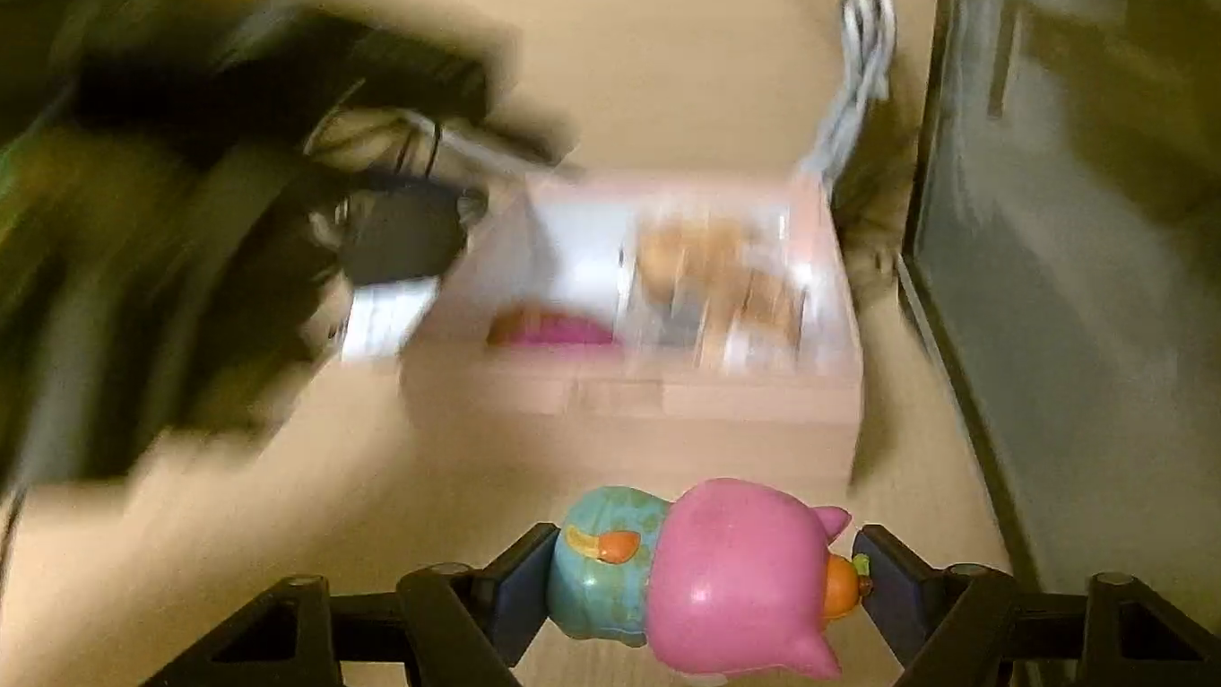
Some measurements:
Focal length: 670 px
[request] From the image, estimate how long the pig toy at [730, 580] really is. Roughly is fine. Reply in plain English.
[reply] The length of the pig toy at [730, 580] is about 0.06 m.
